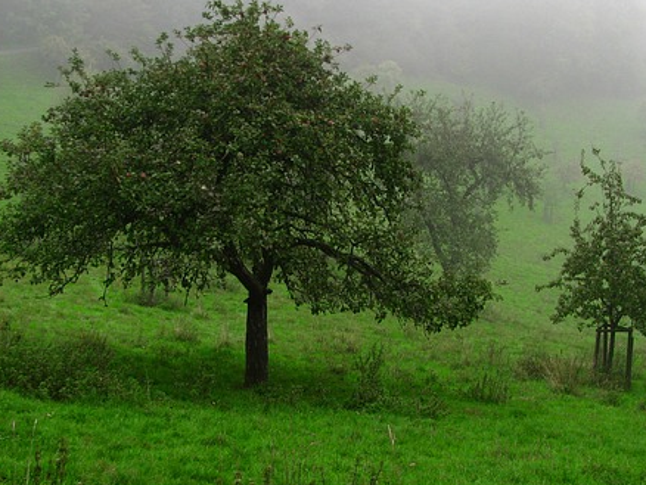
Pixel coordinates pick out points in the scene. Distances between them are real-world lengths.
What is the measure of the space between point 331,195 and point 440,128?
87.7 ft

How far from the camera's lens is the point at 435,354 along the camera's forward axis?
24.0m

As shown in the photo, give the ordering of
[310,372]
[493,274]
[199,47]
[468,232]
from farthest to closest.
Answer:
1. [493,274]
2. [468,232]
3. [310,372]
4. [199,47]

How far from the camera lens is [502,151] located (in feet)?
130

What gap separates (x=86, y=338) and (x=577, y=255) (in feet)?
59.0

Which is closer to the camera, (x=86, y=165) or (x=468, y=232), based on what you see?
(x=86, y=165)

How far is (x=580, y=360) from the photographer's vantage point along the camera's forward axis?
82.8 ft

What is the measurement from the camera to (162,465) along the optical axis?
390 inches

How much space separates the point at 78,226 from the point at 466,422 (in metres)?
11.1

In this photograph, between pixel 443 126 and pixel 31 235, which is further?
pixel 443 126

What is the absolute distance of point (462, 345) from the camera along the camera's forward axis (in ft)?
87.4

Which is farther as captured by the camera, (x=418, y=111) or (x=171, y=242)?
(x=418, y=111)

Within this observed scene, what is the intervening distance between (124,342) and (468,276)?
38.8 feet

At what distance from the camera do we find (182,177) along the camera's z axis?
1394 cm

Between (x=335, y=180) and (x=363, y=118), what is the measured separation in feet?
6.01

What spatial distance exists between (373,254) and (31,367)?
9.17 m

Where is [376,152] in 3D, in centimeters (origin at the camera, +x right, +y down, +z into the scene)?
(149, -248, 1556)

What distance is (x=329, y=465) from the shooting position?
10.3 m

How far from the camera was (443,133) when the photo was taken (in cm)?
3962

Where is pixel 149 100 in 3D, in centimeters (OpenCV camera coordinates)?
(-467, -383, 1537)

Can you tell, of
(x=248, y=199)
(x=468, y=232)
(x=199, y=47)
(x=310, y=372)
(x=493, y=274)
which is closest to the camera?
(x=248, y=199)

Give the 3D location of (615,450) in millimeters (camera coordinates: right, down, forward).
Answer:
(6844, 4843, 13362)

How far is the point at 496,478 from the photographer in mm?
10292
